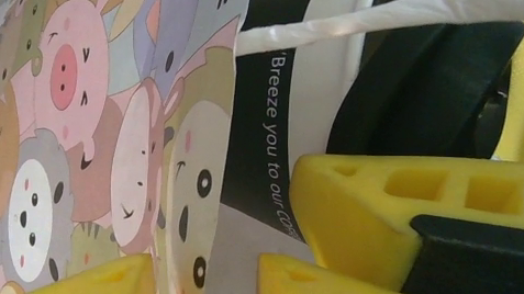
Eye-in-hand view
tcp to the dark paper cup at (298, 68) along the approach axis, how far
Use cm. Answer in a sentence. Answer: In the pointing direction, the distance still to close between the jaws and the dark paper cup at (298, 68) is 3.3 cm.
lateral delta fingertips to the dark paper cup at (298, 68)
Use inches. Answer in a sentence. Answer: The off-center distance of the dark paper cup at (298, 68) from the gripper centerline is 0.9 in to the right.
